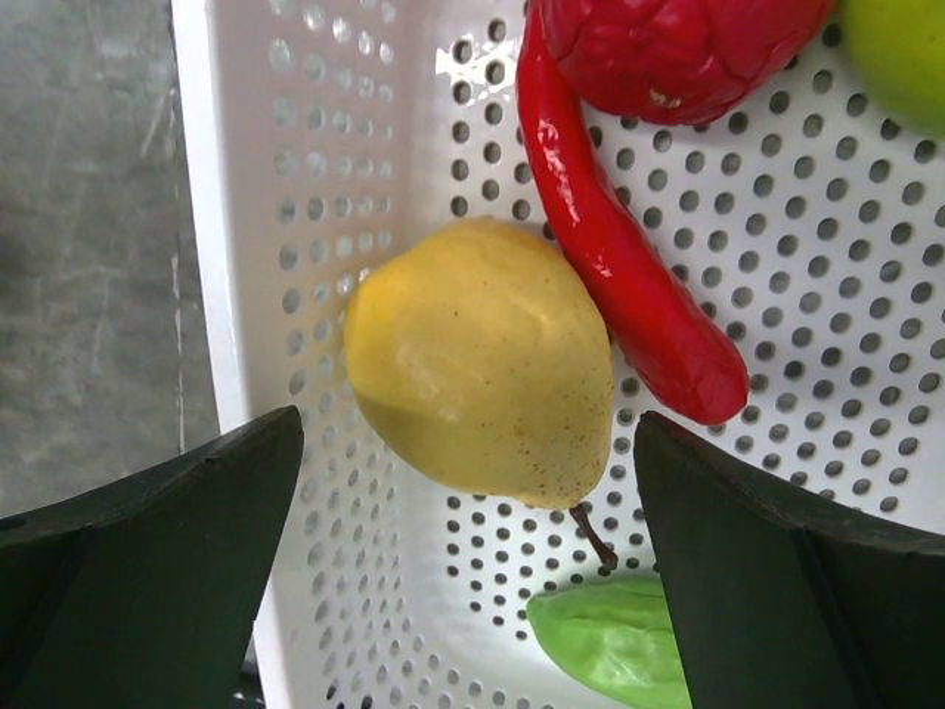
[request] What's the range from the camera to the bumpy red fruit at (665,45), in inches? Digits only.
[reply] 4.6
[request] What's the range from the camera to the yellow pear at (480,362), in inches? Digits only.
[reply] 5.5
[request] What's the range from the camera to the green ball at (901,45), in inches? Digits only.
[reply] 4.8
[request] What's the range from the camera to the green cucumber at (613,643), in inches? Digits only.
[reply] 8.0
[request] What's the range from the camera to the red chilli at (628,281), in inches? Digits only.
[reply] 6.6
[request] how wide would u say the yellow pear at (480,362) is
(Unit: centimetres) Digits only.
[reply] 7.6
